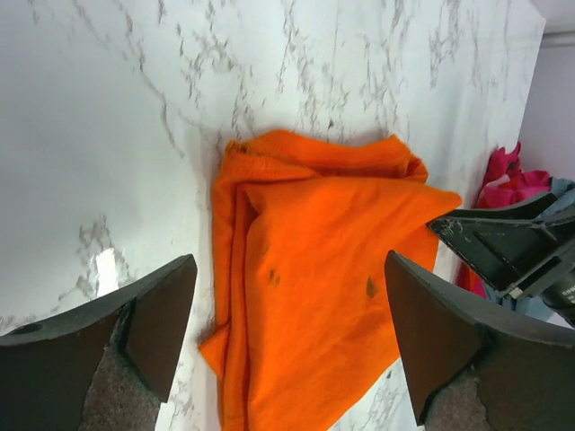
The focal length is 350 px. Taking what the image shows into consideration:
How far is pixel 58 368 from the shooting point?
0.062m

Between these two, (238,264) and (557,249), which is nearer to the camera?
(238,264)

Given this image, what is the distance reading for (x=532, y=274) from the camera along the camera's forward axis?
0.946 ft

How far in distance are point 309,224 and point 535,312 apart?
16.68 inches

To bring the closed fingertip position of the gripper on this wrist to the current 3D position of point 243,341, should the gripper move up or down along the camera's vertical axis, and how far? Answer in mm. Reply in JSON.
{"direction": "down", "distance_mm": 57}

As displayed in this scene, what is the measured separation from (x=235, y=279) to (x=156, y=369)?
0.096 metres

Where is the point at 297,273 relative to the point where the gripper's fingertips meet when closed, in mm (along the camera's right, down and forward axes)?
(5, 17, 74)

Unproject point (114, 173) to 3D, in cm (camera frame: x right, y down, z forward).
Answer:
(-7.7, -1.9, 15.1)

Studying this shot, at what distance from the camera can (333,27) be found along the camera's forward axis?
0.223 metres

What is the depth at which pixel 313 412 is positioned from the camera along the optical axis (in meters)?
0.277

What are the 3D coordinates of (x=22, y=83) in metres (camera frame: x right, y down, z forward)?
(-0.095, -0.047, 0.122)

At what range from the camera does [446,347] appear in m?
0.089

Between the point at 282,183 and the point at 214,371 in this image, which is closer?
the point at 282,183

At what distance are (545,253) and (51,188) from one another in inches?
13.03

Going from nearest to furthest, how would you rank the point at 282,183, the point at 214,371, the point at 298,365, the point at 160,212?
the point at 160,212
the point at 282,183
the point at 214,371
the point at 298,365

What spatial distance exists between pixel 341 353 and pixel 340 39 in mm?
238

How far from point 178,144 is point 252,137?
0.045 meters

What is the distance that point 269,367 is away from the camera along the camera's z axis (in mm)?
220

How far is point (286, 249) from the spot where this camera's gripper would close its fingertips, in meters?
0.056

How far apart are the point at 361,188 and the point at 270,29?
112 millimetres

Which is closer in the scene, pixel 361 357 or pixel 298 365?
pixel 298 365

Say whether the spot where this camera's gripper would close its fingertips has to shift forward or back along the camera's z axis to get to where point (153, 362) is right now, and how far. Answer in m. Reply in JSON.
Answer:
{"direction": "back", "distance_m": 0.047}

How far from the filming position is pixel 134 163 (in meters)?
0.156

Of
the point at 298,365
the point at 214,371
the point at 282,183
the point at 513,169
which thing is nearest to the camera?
the point at 282,183

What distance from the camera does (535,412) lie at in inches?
2.38

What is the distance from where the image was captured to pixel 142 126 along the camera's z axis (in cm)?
15.4

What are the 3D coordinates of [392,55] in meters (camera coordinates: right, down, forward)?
(0.078, -0.127, 0.275)
